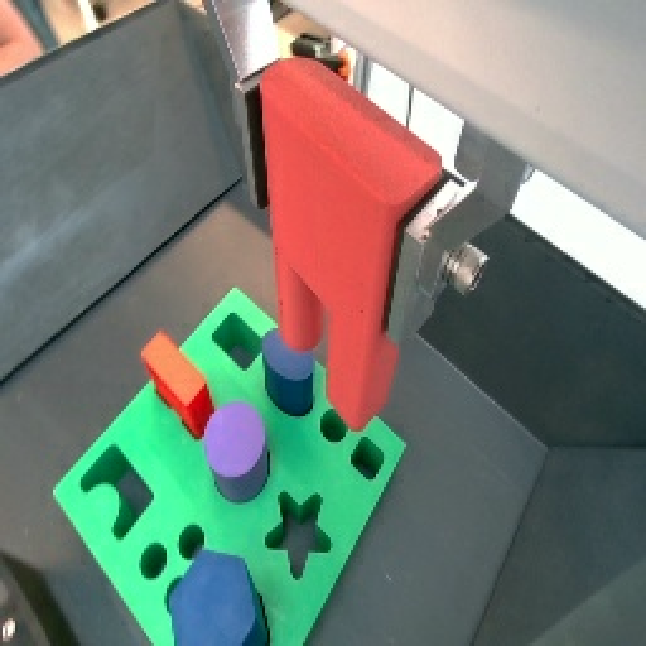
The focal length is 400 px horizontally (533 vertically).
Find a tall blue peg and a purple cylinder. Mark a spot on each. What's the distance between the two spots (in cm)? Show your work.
Tall blue peg: pixel (293, 374), depth ≈ 34.9 cm
Purple cylinder: pixel (233, 450), depth ≈ 31.7 cm
Gap in the image plane ≈ 6.4 cm
Depth gap = 34.9 − 31.7 = 3.2 cm
Distance = √(gap in the image plane² + depth gap²) = √(6.4² + 3.2²) = 7.2 cm
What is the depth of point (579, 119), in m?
0.060
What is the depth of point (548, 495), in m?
0.392
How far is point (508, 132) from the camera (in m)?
0.069
